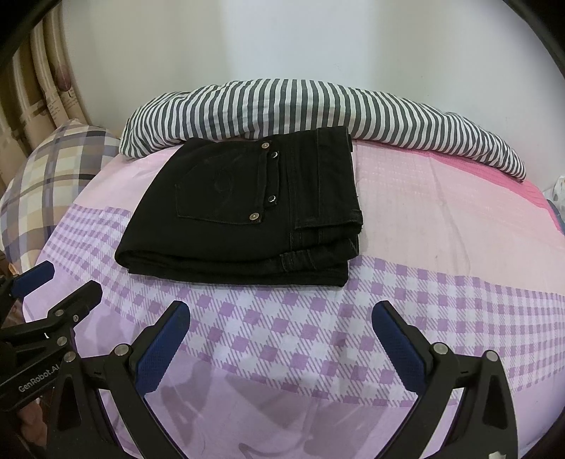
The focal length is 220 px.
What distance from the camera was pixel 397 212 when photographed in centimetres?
23.1

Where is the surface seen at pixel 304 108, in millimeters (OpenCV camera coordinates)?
(37, -204, 296)

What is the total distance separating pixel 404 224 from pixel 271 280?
0.16 meters

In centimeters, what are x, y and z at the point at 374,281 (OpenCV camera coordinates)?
(8.4, 3.8, 18.2)

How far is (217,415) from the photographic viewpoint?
120 millimetres

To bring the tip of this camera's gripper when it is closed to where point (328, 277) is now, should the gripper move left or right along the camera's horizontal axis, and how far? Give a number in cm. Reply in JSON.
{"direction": "right", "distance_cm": 3.8}

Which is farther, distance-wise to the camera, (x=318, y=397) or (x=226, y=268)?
(x=226, y=268)

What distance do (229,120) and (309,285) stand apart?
0.955 ft

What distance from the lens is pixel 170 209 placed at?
8.82 inches

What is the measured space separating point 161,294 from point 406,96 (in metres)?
0.58

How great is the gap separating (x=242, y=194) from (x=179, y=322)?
0.510 feet

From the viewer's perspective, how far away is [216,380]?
139mm

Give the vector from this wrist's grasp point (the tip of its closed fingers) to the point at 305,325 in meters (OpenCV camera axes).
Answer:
(0.018, 0.032, 0.035)

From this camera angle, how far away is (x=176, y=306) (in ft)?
0.31

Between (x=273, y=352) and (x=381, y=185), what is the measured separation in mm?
239

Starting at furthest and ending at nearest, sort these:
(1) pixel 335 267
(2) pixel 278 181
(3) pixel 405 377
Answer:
1. (2) pixel 278 181
2. (1) pixel 335 267
3. (3) pixel 405 377

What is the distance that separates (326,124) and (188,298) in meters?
0.32

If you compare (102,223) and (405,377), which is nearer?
(405,377)

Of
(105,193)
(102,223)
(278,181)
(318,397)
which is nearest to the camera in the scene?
(318,397)

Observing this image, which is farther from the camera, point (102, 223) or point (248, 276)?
point (102, 223)

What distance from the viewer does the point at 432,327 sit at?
5.76 inches

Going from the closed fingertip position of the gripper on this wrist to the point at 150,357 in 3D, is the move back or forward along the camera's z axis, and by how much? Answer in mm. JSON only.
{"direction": "back", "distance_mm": 67}

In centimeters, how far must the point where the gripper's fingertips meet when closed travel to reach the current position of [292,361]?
6.0

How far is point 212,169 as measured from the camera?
25.2 centimetres

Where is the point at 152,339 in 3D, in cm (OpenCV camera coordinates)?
(-5.2, 4.0, 6.9)

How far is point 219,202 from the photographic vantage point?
8.64 inches

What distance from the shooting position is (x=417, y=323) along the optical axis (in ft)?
0.50
